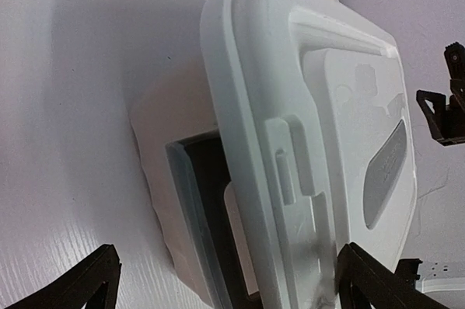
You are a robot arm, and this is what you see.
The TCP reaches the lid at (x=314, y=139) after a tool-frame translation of 2.6 cm right, 5.1 cm up and 0.7 cm forward.
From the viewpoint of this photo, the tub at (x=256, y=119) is 6.9 cm away.
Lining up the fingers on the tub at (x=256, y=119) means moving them 0.7 cm right and 6.0 cm up.
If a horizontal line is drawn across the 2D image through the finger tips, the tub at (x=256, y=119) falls above it.
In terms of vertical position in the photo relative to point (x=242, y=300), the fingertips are further up.
